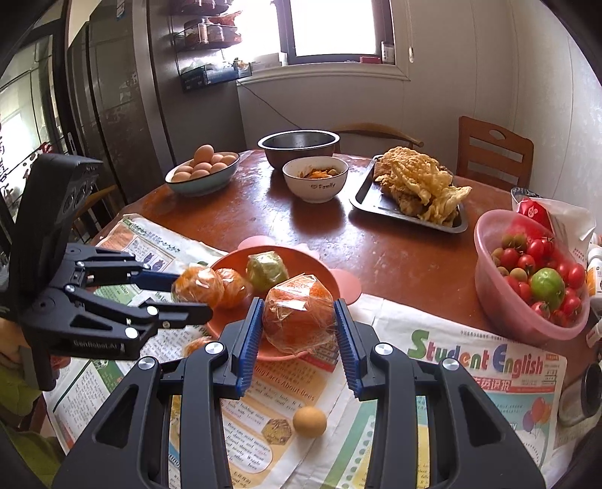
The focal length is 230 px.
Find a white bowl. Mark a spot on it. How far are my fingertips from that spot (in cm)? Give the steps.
Where the fingertips would meet: pixel (300, 312), depth: about 12.9 cm
White bowl: pixel (316, 184), depth: about 34.7 cm
Forward = object depth - fingertip depth = 34.7 - 12.9 = 21.8 cm
Right of the fingertips: about 2.6 cm
Down from the fingertips: about -13.5 cm
Total distance = sqrt(forward^2 + right^2 + down^2) = sqrt(21.8^2 + 2.6^2 + (-13.5)^2) = 25.8 cm
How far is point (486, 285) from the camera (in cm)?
18.8
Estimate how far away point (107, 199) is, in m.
0.847
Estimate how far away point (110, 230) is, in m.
0.407
